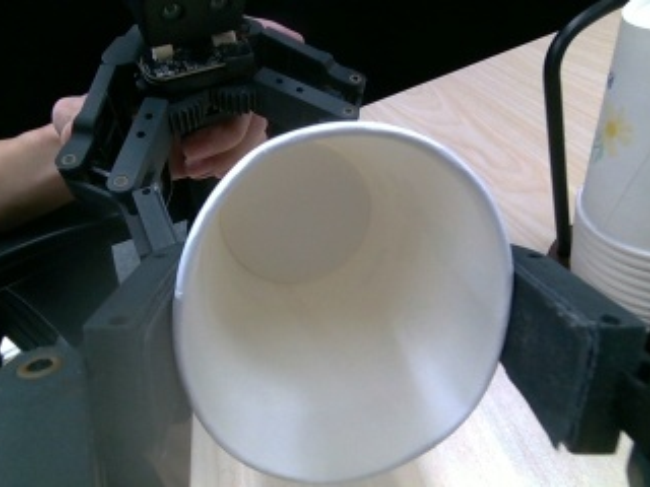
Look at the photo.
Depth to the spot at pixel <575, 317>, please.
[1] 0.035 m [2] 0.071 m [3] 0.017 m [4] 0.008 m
2
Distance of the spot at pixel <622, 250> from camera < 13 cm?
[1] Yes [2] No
2
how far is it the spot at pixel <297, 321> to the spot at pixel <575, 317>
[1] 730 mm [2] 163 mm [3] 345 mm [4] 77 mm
4
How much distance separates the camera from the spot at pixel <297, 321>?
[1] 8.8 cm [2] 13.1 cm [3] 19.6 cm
2
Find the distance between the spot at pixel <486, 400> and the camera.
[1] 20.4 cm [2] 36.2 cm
1
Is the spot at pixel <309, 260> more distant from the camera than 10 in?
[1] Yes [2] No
2
